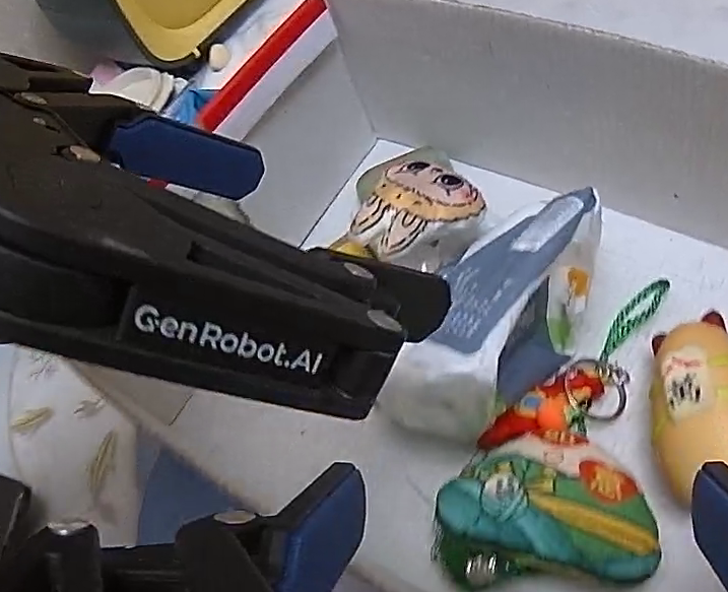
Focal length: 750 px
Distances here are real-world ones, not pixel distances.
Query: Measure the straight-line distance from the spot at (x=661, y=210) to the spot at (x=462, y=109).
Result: About 4.3 inches, straight-line.
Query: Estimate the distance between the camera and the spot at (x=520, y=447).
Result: 11.5 inches from the camera.
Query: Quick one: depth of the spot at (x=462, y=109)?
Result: That's 14.6 inches.
